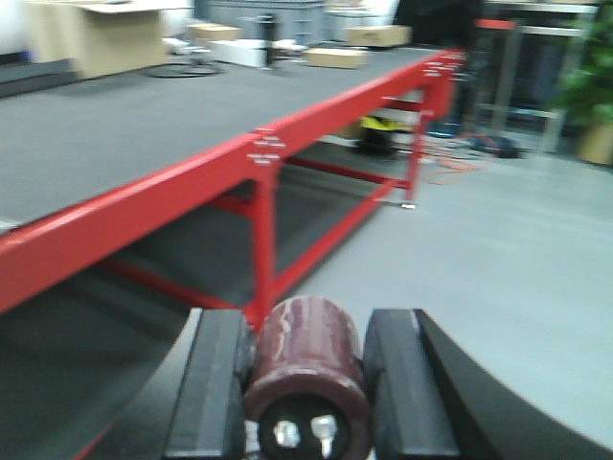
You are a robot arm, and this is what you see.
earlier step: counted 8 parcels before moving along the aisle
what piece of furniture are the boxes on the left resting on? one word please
table

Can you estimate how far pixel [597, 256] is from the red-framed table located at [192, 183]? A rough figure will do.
The straight-line distance between the red-framed table located at [192, 183] and pixel [597, 256] is 1.8 meters.

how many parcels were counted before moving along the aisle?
8 parcels were counted.

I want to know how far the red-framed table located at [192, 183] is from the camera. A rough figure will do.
Along the camera's viewing axis, the red-framed table located at [192, 183] is 1.0 meters out.

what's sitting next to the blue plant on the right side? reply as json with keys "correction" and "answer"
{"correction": "the plant on the right is green, not blue", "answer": "it's in a tan pot, with a pale frame standing to its left"}

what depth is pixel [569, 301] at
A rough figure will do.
Seen from the camera, pixel [569, 301] lies at a depth of 1.8 meters.

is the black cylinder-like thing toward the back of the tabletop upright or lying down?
it's standing upright.

